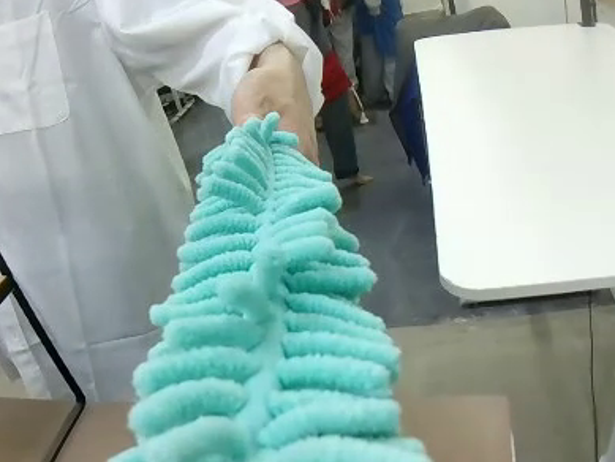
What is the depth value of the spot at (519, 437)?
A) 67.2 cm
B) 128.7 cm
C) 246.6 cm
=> B)
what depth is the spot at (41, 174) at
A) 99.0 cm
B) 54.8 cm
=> B)
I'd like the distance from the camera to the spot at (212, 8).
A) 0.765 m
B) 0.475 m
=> B)
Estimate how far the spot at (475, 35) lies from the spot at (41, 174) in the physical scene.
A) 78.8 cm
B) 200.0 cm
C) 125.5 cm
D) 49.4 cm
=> C)
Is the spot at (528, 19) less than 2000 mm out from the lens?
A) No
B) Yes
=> A)
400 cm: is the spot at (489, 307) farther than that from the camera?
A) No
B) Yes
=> A)
